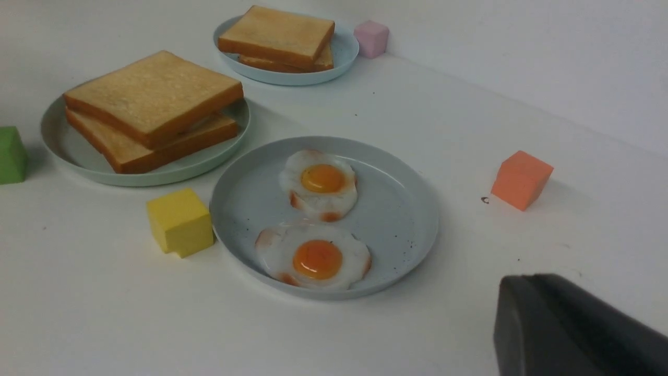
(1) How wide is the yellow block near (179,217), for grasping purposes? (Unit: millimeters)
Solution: 44 mm
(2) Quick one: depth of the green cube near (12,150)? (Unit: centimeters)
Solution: 38.4 cm
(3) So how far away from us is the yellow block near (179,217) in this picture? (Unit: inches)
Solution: 13.3 in
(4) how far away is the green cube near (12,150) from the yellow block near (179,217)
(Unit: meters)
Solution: 0.166 m
